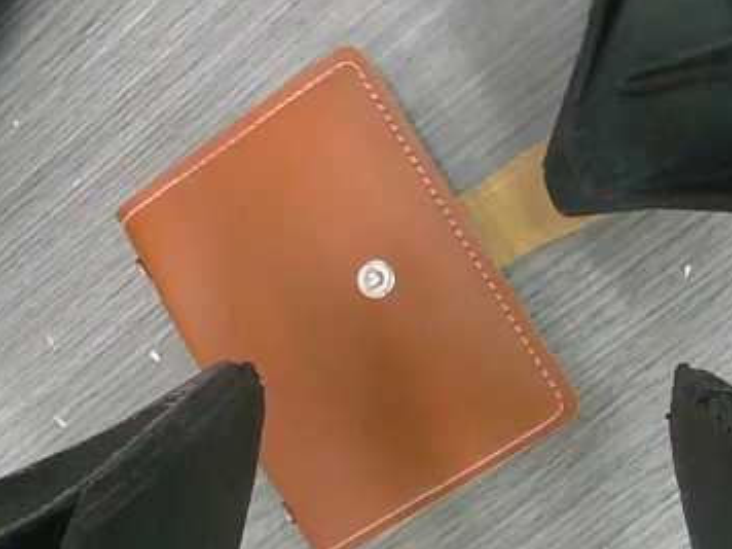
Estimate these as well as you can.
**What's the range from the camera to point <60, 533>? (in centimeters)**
Maybe 8.2 centimeters.

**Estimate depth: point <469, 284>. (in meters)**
Around 0.187 meters.

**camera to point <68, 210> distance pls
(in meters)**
The depth is 0.240 meters.

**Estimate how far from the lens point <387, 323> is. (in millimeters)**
The depth is 192 millimeters.

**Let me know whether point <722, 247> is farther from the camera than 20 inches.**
No.

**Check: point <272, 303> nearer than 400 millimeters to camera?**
Yes.

